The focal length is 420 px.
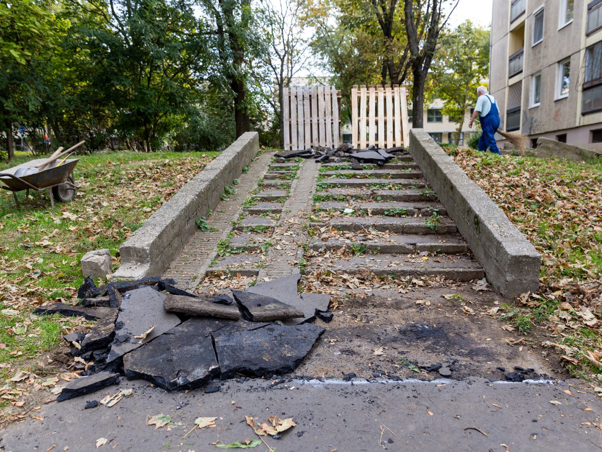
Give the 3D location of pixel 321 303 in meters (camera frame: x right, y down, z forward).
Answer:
(0.22, 0.81, 4.37)

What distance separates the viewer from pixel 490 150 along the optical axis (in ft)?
36.2

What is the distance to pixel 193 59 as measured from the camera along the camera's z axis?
14.3 meters

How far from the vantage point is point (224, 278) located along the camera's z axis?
5222mm

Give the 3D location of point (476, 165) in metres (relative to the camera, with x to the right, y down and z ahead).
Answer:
(3.66, -1.26, 8.71)

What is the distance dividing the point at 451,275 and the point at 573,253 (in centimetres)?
166

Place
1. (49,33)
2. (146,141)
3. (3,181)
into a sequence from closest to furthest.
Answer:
(3,181) → (49,33) → (146,141)

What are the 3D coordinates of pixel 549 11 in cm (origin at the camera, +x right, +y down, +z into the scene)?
(1079, -932, 1809)

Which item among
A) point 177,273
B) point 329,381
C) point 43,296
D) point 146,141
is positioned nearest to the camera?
point 329,381

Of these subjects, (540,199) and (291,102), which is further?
(291,102)

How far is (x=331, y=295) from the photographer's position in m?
4.73

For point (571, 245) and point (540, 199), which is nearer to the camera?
point (571, 245)

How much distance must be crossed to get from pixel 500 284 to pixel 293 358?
8.71 feet

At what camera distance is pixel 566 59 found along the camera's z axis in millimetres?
16823

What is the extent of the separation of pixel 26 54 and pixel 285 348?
36.1ft

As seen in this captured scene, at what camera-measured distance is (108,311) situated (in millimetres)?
3934

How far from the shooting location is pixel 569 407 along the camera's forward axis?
9.11 ft

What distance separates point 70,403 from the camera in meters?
2.88

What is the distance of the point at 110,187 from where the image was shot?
27.2 feet

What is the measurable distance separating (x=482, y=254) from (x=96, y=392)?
443 cm

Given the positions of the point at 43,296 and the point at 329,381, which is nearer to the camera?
the point at 329,381

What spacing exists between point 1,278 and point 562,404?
5.50 metres

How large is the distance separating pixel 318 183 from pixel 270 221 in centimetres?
176
